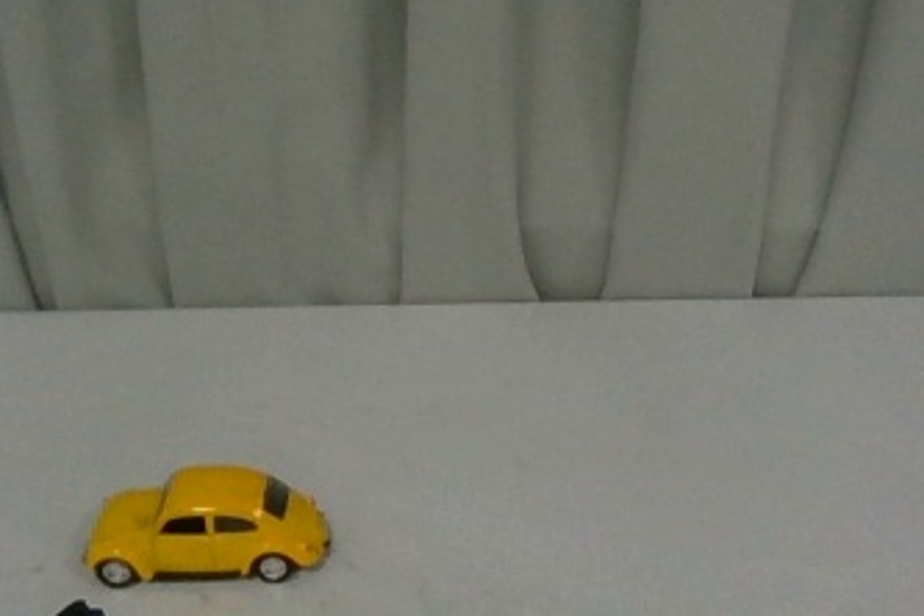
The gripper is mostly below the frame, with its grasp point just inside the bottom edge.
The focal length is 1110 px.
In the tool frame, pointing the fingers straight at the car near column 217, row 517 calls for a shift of 9.0 cm to the left and 20.6 cm down.
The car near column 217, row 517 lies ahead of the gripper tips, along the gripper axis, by 27.6 cm.
